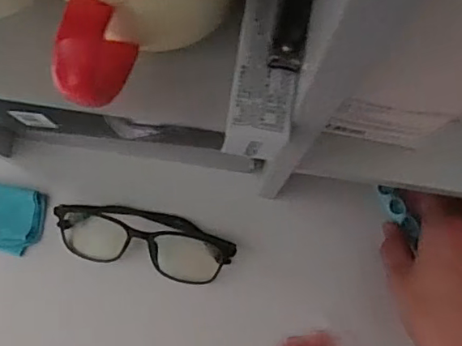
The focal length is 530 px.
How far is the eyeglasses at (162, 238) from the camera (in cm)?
39.1
